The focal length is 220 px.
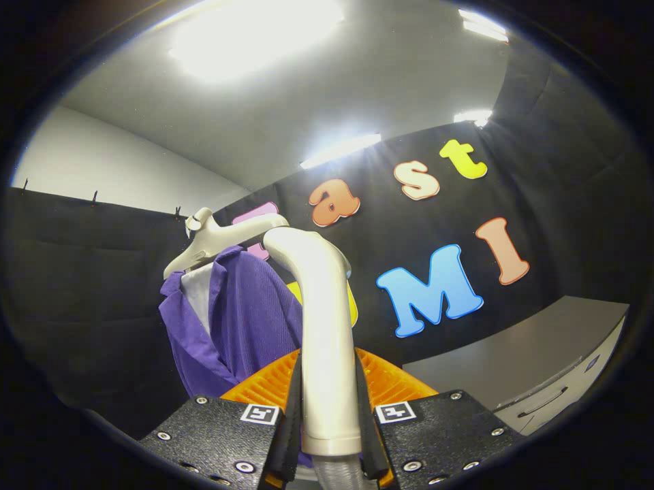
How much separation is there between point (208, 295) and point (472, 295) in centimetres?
81.9

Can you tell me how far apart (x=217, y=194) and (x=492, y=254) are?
2.853m

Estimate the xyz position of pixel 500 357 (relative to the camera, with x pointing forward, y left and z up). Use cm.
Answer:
(29.5, -35.9, -26.1)

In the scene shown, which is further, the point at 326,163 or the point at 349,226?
the point at 326,163

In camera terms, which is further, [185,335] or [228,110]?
[228,110]

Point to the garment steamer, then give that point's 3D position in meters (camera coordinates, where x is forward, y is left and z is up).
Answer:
(323, 320), at (0.123, 0.002, -0.050)

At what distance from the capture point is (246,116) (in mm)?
1865

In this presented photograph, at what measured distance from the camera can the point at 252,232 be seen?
0.394m

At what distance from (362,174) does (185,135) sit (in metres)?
2.085

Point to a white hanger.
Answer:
[211,241]

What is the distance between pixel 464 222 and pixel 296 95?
2.103 m

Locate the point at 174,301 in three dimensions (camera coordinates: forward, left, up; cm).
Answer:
(35.3, 30.0, -12.3)

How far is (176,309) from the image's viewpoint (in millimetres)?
344

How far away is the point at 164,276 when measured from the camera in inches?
17.45

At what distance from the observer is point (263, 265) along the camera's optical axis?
355 mm

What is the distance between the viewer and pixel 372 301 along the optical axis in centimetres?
80.3

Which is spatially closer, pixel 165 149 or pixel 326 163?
pixel 326 163

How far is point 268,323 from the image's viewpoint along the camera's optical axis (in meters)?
0.313

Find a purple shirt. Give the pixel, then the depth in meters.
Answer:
(238,320), 0.316 meters

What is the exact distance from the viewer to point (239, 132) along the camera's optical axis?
2.090 metres

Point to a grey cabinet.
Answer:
[538, 367]
